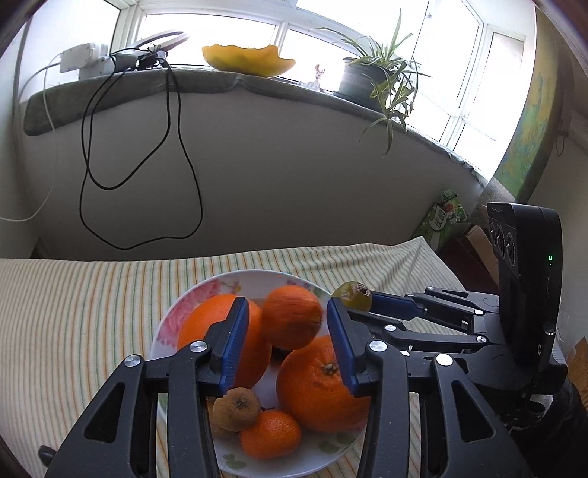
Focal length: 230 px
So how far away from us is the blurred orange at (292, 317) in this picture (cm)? 10.7 cm.
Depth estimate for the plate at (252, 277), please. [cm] 20.7 cm.
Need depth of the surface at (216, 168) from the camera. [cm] 39.1 cm.
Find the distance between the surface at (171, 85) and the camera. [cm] 25.5 cm.
